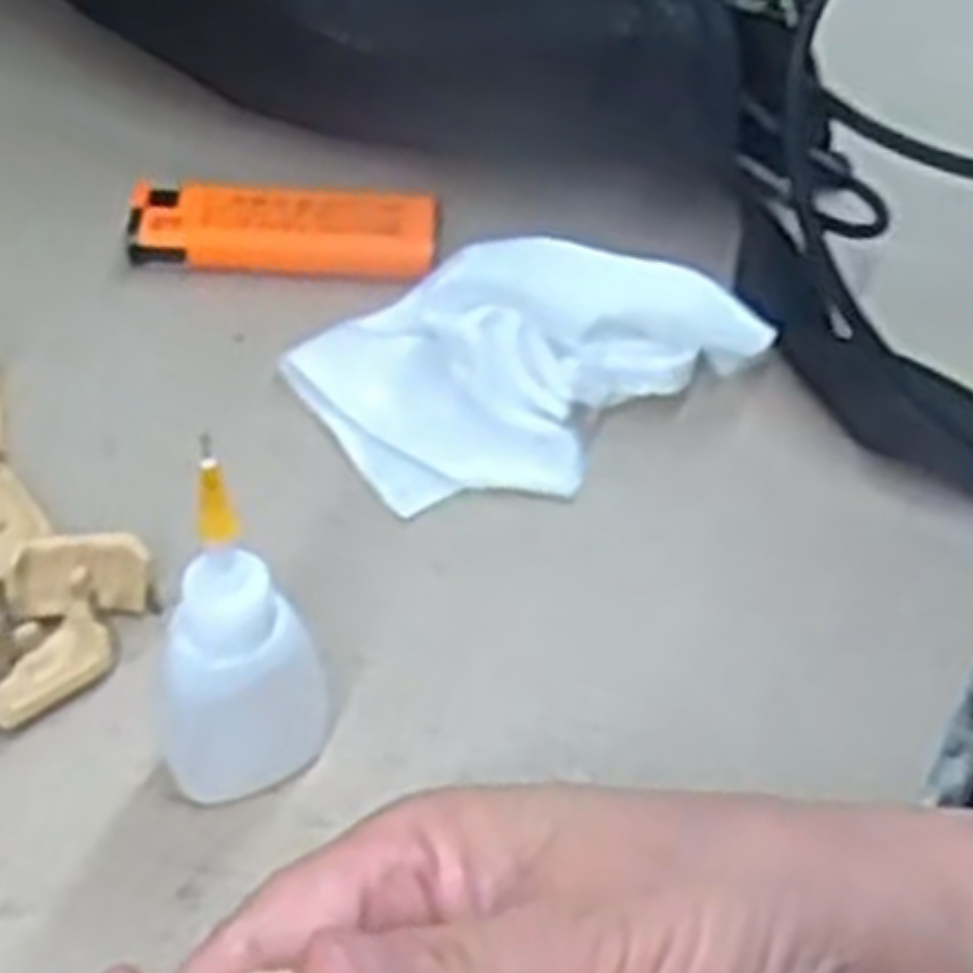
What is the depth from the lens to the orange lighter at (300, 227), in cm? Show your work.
Edges: (126, 225), (439, 241)
True size parallel to the image plane ≈ 8.2 cm
Size in pixels = √((439 - 126)² + (241 - 225)²) = 313 px
Focal length ≈ 1750 px
Distance = focal length × true size / size in pixels = 1750 × 8.2 / 313 = 45.8 cm
